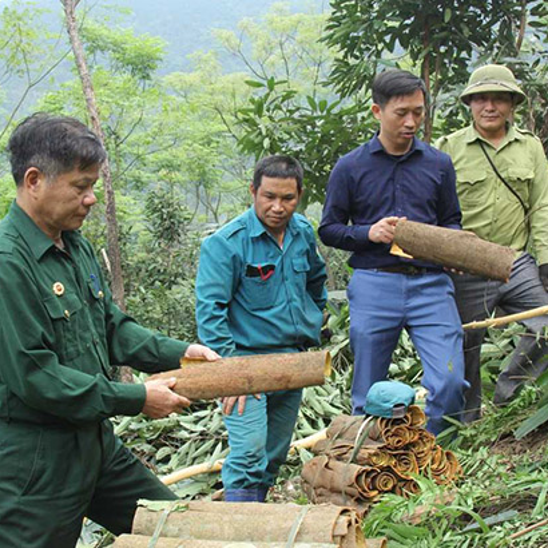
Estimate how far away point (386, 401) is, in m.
4.15
